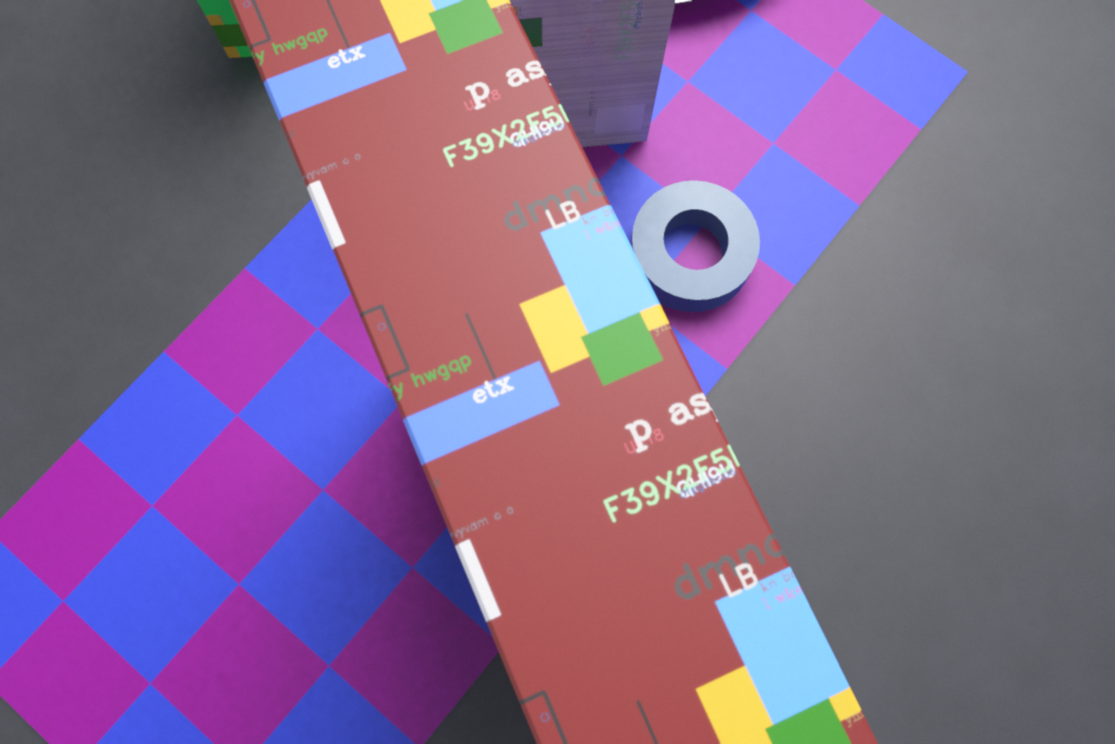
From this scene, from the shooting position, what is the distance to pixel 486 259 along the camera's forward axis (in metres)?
0.184

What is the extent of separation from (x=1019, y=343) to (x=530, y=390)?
0.387 meters

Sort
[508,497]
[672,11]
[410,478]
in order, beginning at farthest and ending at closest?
[410,478] > [672,11] > [508,497]

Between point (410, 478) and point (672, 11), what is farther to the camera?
point (410, 478)

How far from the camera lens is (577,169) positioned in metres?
0.189

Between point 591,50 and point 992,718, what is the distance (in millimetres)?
348

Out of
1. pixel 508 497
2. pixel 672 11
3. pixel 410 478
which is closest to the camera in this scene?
pixel 508 497

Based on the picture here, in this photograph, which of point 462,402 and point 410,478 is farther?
point 410,478

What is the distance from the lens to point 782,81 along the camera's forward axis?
20.46 inches

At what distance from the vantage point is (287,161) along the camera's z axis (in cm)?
50.6

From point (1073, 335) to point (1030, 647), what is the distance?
0.155 m

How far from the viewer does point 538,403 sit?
0.177 m

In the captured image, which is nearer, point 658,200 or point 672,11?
point 672,11

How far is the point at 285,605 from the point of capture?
17.62 inches

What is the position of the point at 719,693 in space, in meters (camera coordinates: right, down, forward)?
(0.027, 0.054, 0.164)

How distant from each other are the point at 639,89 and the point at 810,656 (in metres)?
0.344

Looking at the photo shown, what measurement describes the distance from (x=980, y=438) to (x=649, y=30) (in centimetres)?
25.0

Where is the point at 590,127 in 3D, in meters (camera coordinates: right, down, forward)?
(0.016, -0.123, 0.489)

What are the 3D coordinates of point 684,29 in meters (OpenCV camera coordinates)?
(0.069, -0.186, 0.527)

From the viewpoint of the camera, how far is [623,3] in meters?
0.394

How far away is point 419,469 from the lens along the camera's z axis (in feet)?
1.523

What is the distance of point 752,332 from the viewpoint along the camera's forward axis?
1.586ft

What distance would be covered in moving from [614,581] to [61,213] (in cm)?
43.7
